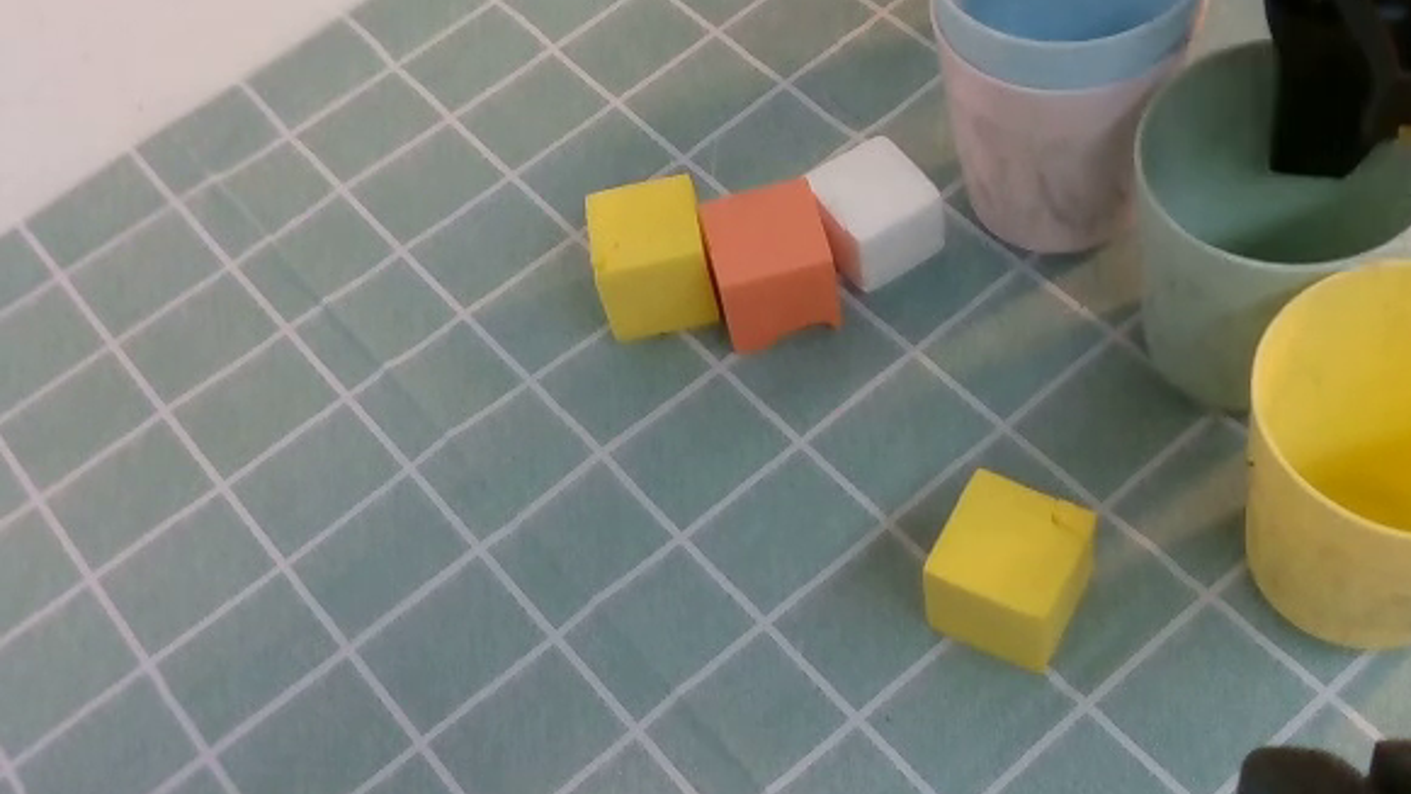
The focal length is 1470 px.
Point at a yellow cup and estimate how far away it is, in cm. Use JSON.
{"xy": [1400, 447], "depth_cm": 39.6}
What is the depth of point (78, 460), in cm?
48.6
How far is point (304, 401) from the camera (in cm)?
48.7
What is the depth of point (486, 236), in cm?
51.5
